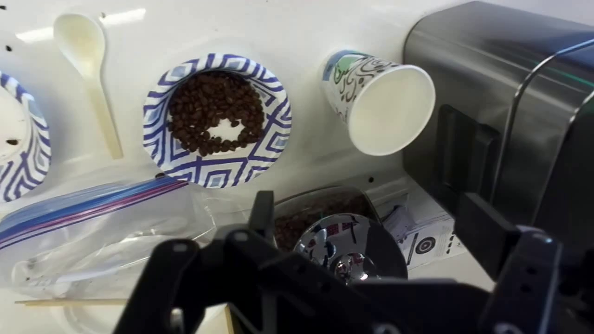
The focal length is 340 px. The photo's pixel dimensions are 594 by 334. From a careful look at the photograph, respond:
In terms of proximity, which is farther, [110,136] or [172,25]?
[110,136]

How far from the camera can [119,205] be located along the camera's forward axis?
38.1 centimetres

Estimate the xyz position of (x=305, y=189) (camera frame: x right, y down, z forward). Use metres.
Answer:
(0.008, 0.030, 0.469)

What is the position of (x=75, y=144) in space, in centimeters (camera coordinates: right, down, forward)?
(-22.1, -2.4, 33.6)

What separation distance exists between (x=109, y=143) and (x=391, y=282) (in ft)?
1.102

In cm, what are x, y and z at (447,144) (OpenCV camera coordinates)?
(16.2, -2.7, 37.5)

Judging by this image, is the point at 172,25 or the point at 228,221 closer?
the point at 172,25

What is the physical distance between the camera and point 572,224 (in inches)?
10.50

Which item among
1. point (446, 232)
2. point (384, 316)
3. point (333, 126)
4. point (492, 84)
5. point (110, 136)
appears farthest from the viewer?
point (446, 232)

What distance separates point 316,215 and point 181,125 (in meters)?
0.173

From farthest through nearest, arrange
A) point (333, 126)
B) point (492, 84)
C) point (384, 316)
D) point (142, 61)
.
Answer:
1. point (333, 126)
2. point (142, 61)
3. point (492, 84)
4. point (384, 316)

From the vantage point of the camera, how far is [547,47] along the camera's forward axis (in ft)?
0.894

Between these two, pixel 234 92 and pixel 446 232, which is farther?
pixel 446 232

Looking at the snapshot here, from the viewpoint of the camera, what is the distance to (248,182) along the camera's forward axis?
430 mm

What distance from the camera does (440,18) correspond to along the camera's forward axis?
1.209 feet

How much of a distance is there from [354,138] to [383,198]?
0.823ft

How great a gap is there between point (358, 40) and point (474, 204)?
279mm

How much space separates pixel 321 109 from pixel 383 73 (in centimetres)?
13.5

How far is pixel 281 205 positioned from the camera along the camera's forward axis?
1.406 ft

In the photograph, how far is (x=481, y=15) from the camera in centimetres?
35.1

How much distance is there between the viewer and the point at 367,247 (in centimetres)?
37.0

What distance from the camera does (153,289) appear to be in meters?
0.090

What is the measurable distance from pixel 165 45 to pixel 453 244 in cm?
61.1
